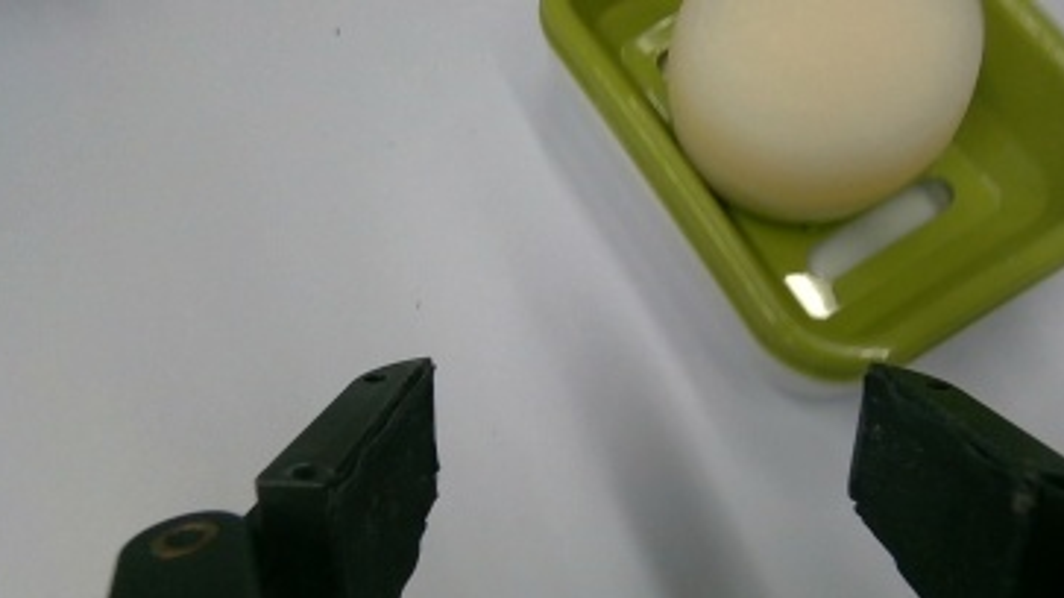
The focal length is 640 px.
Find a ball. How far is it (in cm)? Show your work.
Location: (822, 95)
Edges: (669, 111), (965, 111)
Apparent size = 965 − 669 = 296 px
True size ≈ 6.2 cm
Depth = focal length × true size / apparent size = 640 × 6.2 / 296 = 13.4 cm
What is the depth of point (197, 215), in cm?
18.9
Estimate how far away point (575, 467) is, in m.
0.161
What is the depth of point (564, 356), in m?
0.167
